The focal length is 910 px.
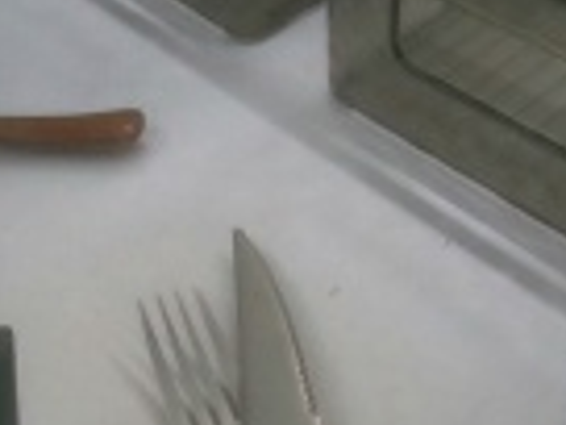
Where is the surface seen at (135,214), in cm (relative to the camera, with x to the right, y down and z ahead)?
(-5.0, 0.1, 30.2)

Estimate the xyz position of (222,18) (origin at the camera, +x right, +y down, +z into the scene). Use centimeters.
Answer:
(-2.4, -7.4, 36.4)

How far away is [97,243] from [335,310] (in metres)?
0.082

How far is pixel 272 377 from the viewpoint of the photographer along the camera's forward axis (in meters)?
0.240

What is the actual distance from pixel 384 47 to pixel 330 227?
0.059 meters

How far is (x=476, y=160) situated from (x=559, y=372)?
7.5cm

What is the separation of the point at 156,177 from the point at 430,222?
9.4 centimetres

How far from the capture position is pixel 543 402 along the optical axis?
24.4 cm

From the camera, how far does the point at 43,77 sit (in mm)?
358

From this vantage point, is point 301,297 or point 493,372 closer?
point 493,372

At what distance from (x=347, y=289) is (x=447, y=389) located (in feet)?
0.147

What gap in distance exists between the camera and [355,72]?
0.317 m

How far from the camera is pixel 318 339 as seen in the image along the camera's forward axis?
26.2cm

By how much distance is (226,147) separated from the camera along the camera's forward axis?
32.2 centimetres

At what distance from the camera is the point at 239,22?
1.174ft

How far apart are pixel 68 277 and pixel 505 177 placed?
0.140 metres

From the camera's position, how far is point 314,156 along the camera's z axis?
0.317 metres

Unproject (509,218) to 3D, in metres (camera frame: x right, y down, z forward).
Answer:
(0.070, 0.003, 0.290)

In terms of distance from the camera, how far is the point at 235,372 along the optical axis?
0.838 feet
